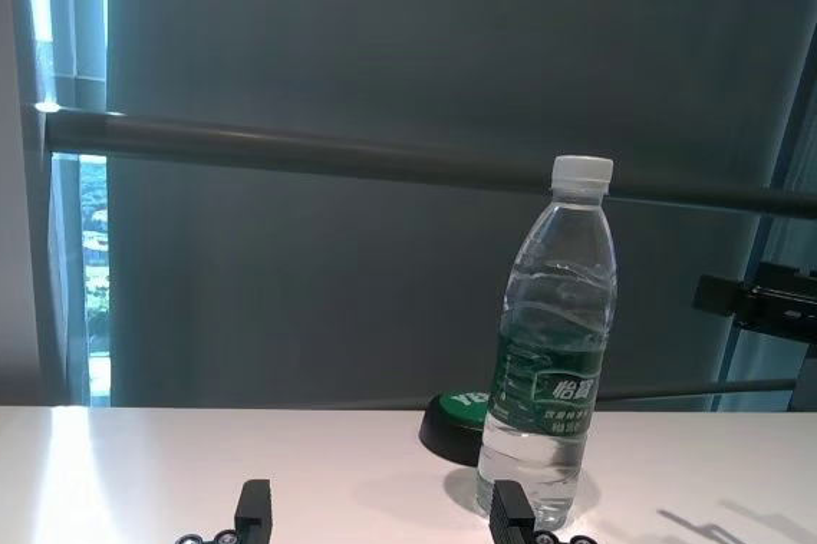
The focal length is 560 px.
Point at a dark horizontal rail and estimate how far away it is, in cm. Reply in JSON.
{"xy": [72, 129], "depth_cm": 57.1}
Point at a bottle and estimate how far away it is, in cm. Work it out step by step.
Pixel: (560, 294)
Edges: (500, 329), (603, 350)
Apparent span = sqrt((603 - 500)^2 + (350 - 329)^2) = 105 px
Actual span: about 5.9 cm
Distance = focal length * actual span / apparent span = 560 * 5.9 / 105 = 31.5 cm
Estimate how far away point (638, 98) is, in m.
1.07
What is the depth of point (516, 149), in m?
1.02
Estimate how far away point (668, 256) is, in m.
1.21
